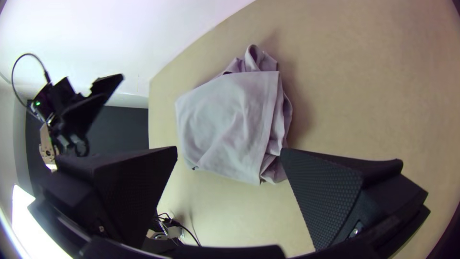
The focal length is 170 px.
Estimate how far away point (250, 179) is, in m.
0.246
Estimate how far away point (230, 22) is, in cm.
36.2
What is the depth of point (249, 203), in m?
0.289
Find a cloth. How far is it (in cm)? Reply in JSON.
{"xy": [234, 112], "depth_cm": 27.6}
